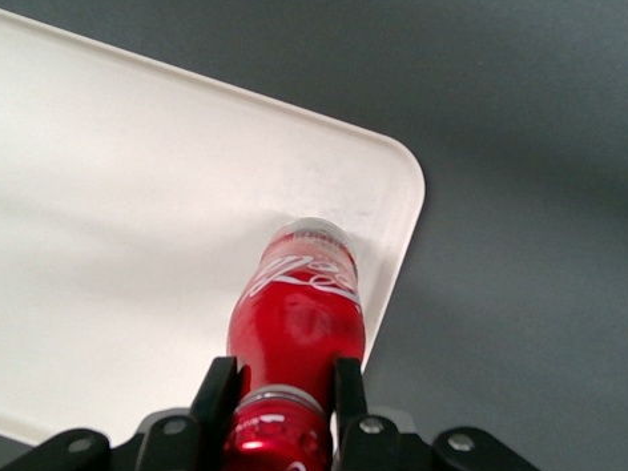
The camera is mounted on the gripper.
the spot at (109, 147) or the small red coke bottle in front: The small red coke bottle.
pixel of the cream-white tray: (80, 225)
